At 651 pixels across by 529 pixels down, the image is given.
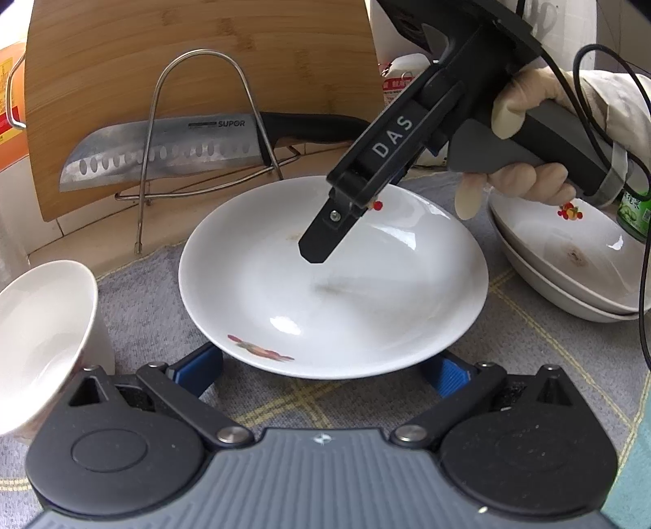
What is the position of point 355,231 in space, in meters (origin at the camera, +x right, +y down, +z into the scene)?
(0.023, -0.031, 0.224)

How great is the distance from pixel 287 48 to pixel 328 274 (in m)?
0.211

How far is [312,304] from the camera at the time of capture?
17.1 cm

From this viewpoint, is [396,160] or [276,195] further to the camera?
[276,195]

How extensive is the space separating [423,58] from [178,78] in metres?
0.316

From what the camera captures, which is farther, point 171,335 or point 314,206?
point 314,206

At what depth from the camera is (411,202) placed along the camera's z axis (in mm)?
214

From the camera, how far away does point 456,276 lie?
0.157 meters

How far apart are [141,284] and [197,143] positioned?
114 mm

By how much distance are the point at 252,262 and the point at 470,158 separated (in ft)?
0.485

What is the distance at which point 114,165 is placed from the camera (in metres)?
0.181

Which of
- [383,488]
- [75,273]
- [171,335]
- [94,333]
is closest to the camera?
[383,488]

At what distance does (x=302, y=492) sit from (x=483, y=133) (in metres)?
0.176

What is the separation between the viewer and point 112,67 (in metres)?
0.153

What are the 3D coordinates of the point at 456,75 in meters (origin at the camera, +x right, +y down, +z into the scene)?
(0.059, -0.089, 0.106)

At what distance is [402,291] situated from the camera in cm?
17.6

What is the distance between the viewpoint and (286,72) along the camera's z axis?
22.9 cm

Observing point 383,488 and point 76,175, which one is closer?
point 383,488

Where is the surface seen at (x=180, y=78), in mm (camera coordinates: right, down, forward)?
(-114, -155, 186)

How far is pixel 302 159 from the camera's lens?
1.176ft

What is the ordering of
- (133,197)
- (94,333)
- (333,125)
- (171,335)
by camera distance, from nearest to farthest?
(94,333) → (171,335) → (133,197) → (333,125)

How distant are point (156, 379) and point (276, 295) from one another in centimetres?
10.1

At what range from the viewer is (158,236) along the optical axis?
234 mm
